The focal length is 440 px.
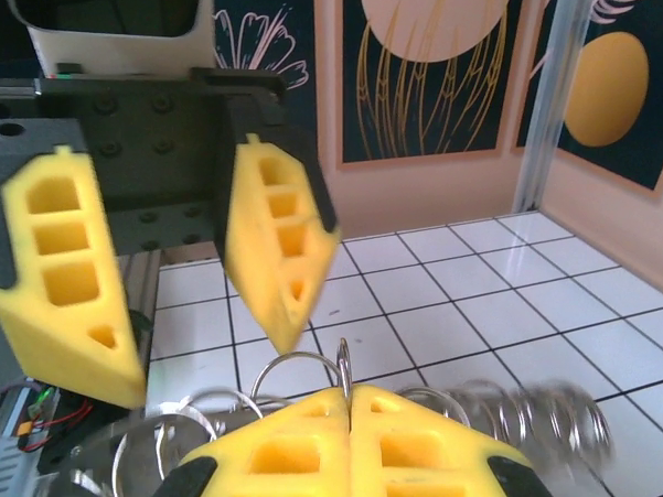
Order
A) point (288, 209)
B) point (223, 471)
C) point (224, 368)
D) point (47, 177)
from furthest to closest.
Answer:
point (224, 368), point (288, 209), point (47, 177), point (223, 471)

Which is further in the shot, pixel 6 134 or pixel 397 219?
pixel 397 219

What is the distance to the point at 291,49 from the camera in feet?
2.15

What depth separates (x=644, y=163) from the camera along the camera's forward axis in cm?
65.6

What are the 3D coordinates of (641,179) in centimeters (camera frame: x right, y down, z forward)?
(48.4, -10.9, 66.5)

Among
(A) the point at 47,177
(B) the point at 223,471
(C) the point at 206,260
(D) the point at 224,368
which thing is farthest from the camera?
(C) the point at 206,260

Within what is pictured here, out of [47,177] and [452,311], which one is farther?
[452,311]

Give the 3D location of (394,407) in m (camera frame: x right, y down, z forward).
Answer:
(0.011, 0.029, 0.079)

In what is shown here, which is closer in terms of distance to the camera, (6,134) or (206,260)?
(6,134)

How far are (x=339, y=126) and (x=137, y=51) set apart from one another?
2.013 feet

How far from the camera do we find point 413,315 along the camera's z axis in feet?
1.91

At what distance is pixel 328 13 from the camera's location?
0.65 metres

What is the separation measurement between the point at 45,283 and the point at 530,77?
86.2 centimetres

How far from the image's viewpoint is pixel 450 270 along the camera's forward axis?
2.210 ft

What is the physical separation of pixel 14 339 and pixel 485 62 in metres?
0.81

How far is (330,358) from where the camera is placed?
1.696 feet

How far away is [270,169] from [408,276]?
54.3 cm

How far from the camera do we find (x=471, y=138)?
0.81 m

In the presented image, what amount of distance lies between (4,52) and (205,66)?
143mm

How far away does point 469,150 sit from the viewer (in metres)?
0.82

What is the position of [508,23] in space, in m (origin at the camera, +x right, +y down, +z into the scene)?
(0.296, -0.377, 0.720)

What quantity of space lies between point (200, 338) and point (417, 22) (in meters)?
0.58

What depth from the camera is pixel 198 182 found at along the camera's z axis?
0.530 ft
